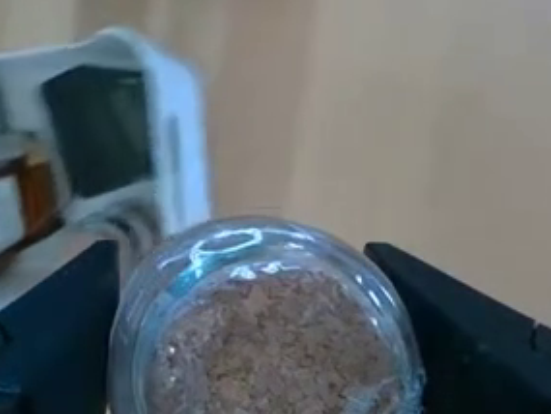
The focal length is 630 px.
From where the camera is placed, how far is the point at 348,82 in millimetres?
328

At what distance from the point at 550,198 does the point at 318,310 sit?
0.273 meters

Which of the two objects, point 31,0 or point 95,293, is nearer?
point 95,293

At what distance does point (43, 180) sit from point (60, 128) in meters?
0.080

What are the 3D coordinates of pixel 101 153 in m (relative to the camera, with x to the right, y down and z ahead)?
(-0.078, -0.024, 0.270)

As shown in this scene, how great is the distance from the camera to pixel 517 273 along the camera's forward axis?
0.328m

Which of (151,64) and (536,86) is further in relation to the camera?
(536,86)

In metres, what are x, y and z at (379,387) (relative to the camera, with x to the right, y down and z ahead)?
(0.012, 0.021, 0.077)

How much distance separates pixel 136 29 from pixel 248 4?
6.7cm

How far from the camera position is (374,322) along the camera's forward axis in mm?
78

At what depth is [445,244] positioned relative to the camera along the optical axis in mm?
333

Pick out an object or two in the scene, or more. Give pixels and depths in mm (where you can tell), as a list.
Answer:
- round glass wall (138, 368)
- white tub (173, 155): 282 mm

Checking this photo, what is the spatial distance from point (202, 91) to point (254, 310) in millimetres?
282

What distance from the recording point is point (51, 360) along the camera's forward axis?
0.212 feet

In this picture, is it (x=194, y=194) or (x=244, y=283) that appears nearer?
(x=244, y=283)

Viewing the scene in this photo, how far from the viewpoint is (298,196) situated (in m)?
0.343

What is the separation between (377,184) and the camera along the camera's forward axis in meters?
0.334

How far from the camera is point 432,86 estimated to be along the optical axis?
0.320 metres
